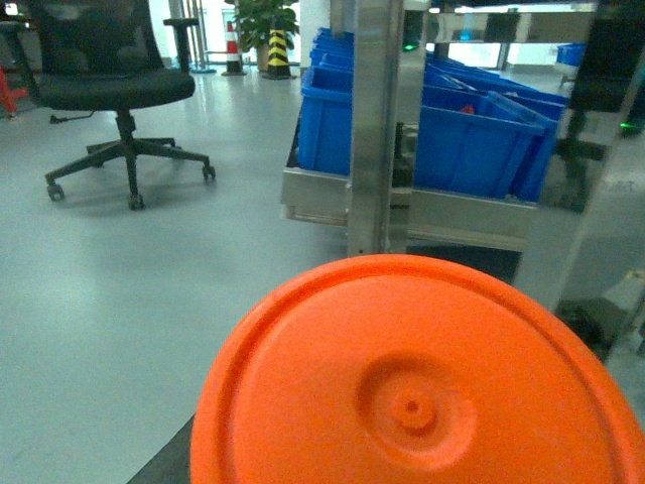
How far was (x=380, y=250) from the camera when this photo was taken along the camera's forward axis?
2.602 ft

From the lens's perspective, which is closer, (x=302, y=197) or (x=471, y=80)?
(x=302, y=197)

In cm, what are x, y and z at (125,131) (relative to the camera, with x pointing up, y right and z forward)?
(47.7, -81.3, 160.5)

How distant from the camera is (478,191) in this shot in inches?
34.05

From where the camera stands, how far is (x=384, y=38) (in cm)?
63.0

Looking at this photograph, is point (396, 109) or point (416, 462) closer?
point (416, 462)

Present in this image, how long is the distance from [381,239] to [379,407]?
726mm

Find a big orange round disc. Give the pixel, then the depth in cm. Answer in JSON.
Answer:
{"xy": [418, 387], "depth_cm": 7.9}

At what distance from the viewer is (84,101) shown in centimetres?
132.4

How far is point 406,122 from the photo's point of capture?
2.076ft

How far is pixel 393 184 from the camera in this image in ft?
2.251

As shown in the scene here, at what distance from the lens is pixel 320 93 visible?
0.747 metres

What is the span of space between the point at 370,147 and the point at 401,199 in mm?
106

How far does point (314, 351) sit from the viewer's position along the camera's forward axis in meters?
0.083

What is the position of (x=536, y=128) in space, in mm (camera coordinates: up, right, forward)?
(239, 401, 781)

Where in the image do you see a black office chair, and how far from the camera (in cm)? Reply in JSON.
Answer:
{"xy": [112, 82], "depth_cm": 143.5}

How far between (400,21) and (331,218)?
1.311 feet

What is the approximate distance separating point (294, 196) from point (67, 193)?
4.290ft

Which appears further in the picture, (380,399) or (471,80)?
(471,80)
